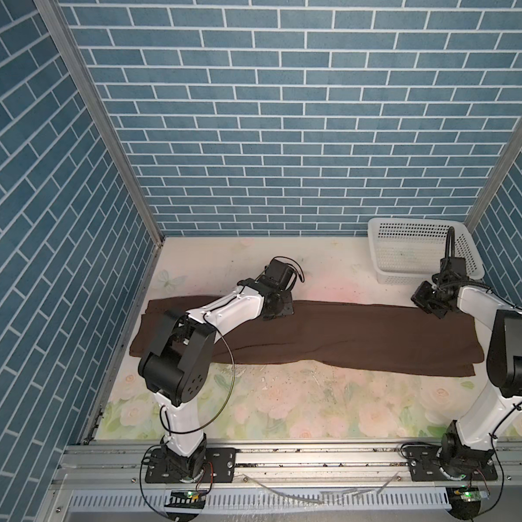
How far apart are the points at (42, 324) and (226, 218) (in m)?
0.659
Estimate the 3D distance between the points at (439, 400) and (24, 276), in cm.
101.8
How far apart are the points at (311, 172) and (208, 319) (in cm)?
67.7
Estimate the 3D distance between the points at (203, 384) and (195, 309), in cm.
12.6
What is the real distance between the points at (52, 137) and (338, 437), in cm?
99.1
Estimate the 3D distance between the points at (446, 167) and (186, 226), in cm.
95.0
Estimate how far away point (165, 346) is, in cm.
50.5
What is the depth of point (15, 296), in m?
0.633
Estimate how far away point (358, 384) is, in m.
0.882
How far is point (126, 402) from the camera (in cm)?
84.7
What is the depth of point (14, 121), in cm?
63.1
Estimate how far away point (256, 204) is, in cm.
115.2
